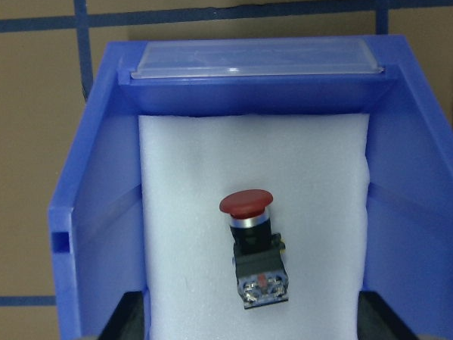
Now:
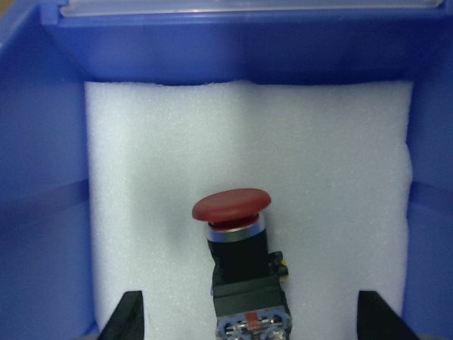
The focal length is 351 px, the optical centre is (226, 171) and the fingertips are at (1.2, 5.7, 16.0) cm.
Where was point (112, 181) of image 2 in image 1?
[159, 185]
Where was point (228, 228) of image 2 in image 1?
[244, 218]
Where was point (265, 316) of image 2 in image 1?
[270, 277]
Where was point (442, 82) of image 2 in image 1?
[388, 116]
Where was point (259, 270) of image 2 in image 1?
[265, 246]
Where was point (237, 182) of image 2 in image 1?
[248, 185]
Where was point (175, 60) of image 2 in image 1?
[205, 102]
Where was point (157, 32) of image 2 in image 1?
[195, 88]
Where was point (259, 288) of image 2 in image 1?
[265, 258]
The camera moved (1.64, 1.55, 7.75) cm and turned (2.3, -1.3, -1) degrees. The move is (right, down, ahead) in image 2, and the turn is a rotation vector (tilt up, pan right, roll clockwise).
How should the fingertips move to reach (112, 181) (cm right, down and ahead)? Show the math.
Match in image 1: (159, 185)
Lens distortion: small
Corrected for the turn = (159, 185) rotated by (-2.3, 1.3, 1) degrees = (167, 198)
Disparity in x = 167 − 112 = 55 px
Pixels from centre = 167 − 226 = -59 px
Depth = (focal length × move right − pixels from centre × move ahead) / disparity = (351 × 1.64 − (-59) × 7.75) / 55 = (575.64 − (-457.25)) / 55 = 1032.89 / 55 = 18.8 cm
Right of the camera = (x − centre x) × depth / focal length = (112 − 226) × 18.8 / 351 = -6.1 cm
Down from the camera = (y − centre y) × depth / focal length = (181 − 171) × 18.8 / 351 = 0.5 cm
Offset = (right, down, depth) − fingertips = (-6.1, 0.5, 18.8) − (1.2, 5.7, 16.0) = (-7.3, -5.2, 2.8) cm
Between the fingers? no
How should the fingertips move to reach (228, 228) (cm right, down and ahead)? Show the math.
Match in image 1: (244, 218)
Lens distortion: small
Corrected for the turn = (244, 218) rotated by (-2.3, 1.3, 1) degrees = (251, 233)
Disparity in x = 251 − 228 = 23 px
Pixels from centre = 251 − 226 = 25 px
Depth = (focal length × move right − pixels from centre × move ahead) / disparity = (351 × 1.64 − 25 × 7.75) / 23 = (575.64 − 193.75) / 23 = 381.89 / 23 = 16.6 cm
Right of the camera = (x − centre x) × depth / focal length = (228 − 226) × 16.6 / 351 = 0.1 cm
Down from the camera = (y − centre y) × depth / focal length = (228 − 171) × 16.6 / 351 = 2.7 cm
Offset = (right, down, depth) − fingertips = (0.1, 2.7, 16.6) − (1.2, 5.7, 16.0) = (-1.1, -3.0, 0.6) cm
Between the fingers? no
